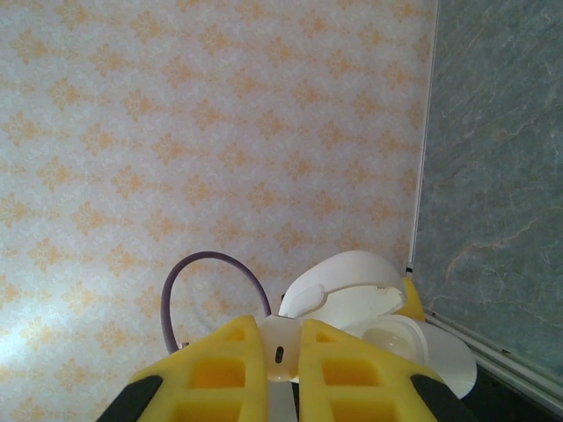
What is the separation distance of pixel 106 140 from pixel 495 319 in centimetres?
66.7

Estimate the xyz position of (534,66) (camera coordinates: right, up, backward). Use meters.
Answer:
(0.302, 0.172, -0.412)

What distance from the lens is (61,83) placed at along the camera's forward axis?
0.60 m

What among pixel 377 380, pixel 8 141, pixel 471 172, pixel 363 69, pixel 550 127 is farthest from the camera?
pixel 363 69

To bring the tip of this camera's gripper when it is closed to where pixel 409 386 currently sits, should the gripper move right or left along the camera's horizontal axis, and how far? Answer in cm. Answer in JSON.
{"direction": "right", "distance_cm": 2.1}

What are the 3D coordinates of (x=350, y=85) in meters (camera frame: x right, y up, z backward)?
(0.132, 0.248, -0.694)

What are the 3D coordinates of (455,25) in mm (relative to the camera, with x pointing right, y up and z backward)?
(287, 308, -574)

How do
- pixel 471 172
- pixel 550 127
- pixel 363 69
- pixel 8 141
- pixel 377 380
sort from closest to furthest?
pixel 377 380 < pixel 550 127 < pixel 471 172 < pixel 8 141 < pixel 363 69

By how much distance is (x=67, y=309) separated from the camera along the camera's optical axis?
1.987 ft

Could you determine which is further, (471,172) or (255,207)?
(255,207)

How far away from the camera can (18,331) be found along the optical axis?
59.3 centimetres

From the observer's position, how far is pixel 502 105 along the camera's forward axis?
454 mm

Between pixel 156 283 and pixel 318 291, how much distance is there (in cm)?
60.6

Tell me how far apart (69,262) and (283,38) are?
1.887 ft

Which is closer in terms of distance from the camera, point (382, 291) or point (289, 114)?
point (382, 291)

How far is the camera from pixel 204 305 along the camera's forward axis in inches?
25.52

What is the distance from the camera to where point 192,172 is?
64.0 centimetres

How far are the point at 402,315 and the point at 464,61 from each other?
0.58 m

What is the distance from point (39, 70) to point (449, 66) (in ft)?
2.32

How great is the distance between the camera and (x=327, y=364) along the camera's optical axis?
0.07 meters

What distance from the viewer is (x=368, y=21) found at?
0.70 m

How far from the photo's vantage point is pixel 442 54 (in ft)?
1.98

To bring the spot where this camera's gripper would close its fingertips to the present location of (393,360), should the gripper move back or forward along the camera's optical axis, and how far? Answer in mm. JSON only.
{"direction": "back", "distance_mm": 24}

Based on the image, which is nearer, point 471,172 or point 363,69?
point 471,172

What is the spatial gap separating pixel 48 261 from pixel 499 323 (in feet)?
2.32

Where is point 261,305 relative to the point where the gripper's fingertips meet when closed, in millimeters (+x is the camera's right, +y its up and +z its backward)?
(-46, -154, -575)

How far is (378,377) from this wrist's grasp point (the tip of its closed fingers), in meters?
0.03
